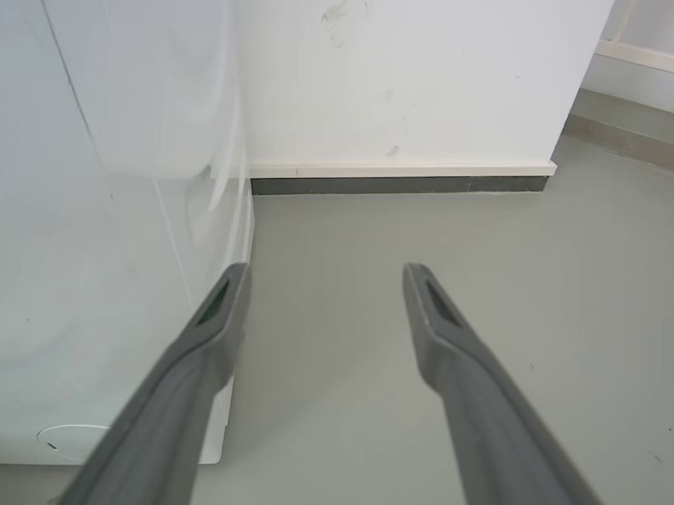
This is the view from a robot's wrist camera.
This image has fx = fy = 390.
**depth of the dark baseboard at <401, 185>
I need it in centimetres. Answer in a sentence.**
Seen from the camera, the dark baseboard at <401, 185> lies at a depth of 89.0 cm.

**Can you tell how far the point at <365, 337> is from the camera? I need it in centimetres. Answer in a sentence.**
Seen from the camera, the point at <365, 337> lies at a depth of 60.0 cm.

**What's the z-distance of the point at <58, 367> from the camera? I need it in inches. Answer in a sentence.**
The point at <58, 367> appears at a camera distance of 10.9 in.

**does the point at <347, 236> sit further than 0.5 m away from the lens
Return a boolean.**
true

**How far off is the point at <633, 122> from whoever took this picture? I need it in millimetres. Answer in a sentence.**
Seen from the camera, the point at <633, 122> lies at a depth of 1153 mm.

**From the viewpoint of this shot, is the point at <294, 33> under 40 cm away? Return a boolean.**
false

